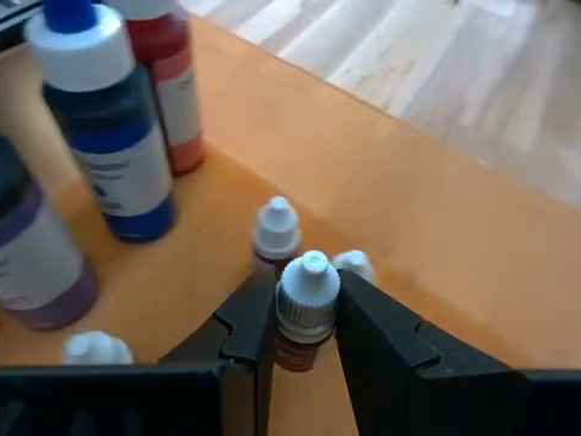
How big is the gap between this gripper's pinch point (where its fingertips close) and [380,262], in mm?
84

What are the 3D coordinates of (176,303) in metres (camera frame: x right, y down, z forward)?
(-0.048, 0.036, 0.163)

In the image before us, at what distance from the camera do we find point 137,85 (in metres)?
0.129

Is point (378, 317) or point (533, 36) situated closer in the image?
point (378, 317)

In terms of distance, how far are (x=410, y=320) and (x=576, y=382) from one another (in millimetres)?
40

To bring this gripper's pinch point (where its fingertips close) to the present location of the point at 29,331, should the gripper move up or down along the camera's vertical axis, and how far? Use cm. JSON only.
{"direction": "down", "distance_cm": 2.5}

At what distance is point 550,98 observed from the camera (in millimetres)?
278

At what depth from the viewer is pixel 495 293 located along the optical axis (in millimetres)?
182

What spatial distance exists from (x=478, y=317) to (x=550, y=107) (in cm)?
18.1

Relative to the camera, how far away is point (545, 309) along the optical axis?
180 mm

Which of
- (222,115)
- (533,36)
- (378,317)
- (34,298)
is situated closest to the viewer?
(378,317)

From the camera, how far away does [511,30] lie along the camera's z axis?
33.1 cm

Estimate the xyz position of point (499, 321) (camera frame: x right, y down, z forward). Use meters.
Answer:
(0.092, 0.046, 0.174)

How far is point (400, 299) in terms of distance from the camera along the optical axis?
0.575 feet

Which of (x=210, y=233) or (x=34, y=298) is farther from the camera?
(x=210, y=233)

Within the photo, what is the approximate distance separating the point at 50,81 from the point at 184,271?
0.090m

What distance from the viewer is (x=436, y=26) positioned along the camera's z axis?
12.86 inches

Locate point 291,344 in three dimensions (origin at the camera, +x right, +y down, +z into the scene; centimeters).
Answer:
(0.0, 3.3, 10.1)

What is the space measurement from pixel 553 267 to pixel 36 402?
221 millimetres

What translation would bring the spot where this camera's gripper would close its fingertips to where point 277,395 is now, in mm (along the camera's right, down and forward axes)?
(-11, 46, 36)

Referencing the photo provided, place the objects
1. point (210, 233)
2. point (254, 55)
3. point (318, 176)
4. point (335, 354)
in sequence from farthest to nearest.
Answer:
point (254, 55) > point (318, 176) > point (210, 233) > point (335, 354)

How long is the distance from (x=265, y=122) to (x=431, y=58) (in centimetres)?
14.7

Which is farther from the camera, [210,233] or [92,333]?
[210,233]

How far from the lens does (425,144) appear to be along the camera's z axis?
239mm

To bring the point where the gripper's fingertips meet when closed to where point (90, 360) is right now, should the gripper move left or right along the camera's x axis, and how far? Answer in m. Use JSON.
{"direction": "left", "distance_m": 0.062}

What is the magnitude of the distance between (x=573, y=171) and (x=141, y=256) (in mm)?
247

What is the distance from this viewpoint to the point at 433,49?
305 millimetres
